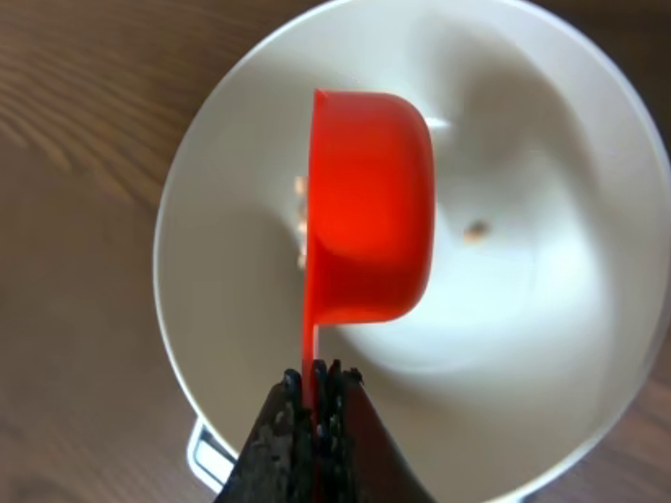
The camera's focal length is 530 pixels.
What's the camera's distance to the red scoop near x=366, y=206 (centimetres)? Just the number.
10.5
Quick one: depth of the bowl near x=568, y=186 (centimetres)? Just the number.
18.9
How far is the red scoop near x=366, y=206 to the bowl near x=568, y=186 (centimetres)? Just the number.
11.4
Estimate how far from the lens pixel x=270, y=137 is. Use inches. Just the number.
8.7
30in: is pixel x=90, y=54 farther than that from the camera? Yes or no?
No
